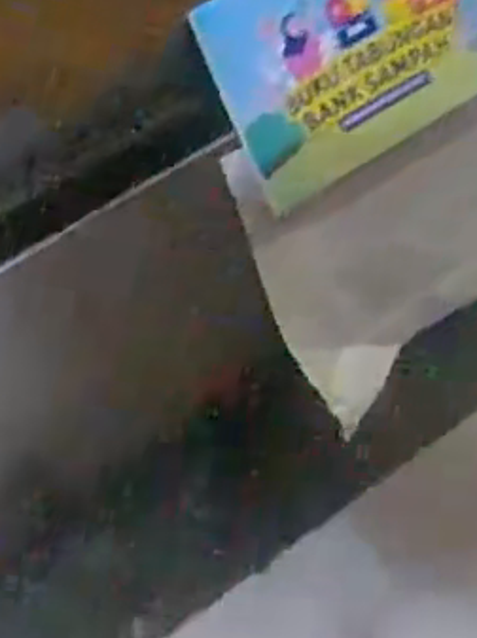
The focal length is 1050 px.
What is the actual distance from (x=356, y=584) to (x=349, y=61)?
25.6cm

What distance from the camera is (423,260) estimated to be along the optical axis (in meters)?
0.63

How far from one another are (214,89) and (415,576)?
0.852 ft

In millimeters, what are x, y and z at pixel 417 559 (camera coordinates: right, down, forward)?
(90, 119, 549)

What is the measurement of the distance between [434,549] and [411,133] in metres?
0.21

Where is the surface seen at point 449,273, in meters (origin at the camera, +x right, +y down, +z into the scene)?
(0.129, -0.029, 0.648)

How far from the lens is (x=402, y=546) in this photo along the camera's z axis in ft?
1.82

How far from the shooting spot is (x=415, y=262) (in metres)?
0.63

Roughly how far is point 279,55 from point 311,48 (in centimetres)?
1.7

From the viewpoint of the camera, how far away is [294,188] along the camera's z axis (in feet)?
1.69

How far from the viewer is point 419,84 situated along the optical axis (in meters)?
0.53

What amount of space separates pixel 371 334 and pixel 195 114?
0.20 meters

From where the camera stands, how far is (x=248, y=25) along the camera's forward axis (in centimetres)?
48.4

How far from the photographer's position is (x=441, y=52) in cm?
53.0

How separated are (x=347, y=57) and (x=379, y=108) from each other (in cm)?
3.2

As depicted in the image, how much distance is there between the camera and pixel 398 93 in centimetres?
52.5

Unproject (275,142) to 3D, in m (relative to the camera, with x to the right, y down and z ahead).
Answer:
(0.018, -0.086, 0.507)

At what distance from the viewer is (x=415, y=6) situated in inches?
20.29
